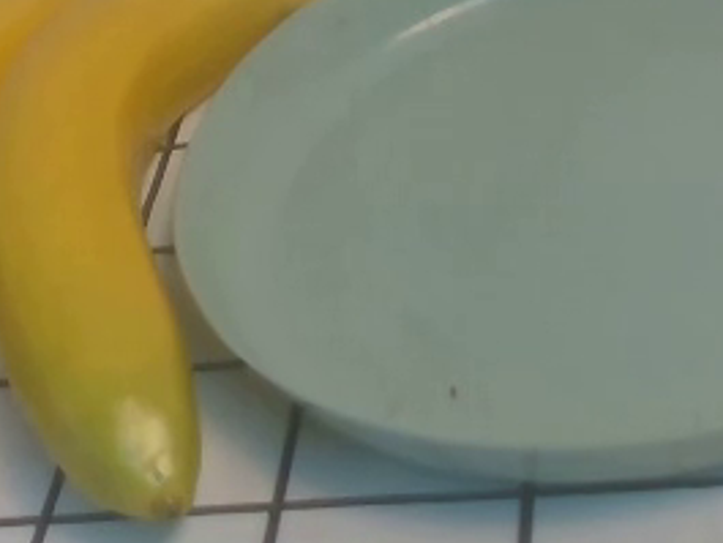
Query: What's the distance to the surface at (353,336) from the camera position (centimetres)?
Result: 32.0
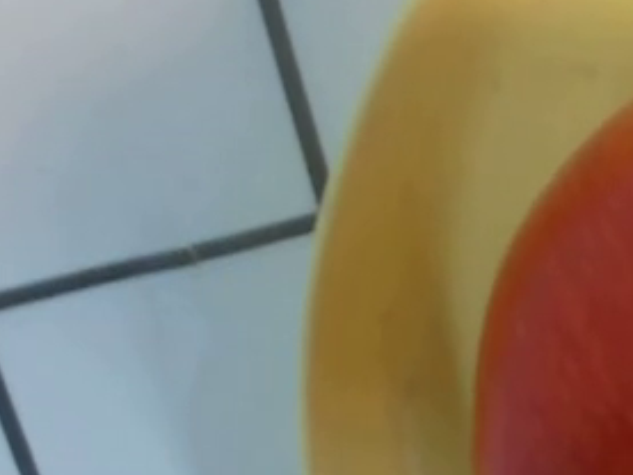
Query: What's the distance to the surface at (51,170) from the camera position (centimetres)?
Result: 18.4
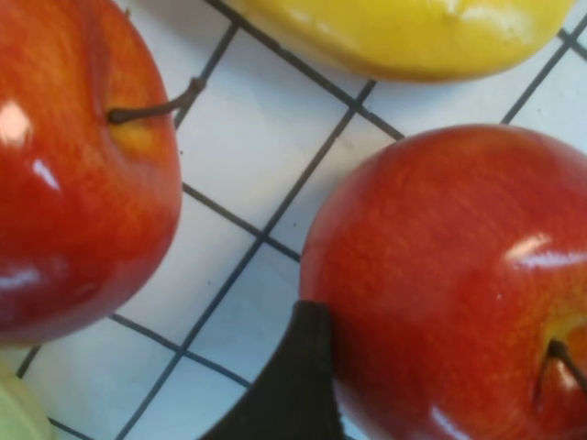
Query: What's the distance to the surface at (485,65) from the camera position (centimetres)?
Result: 12.5
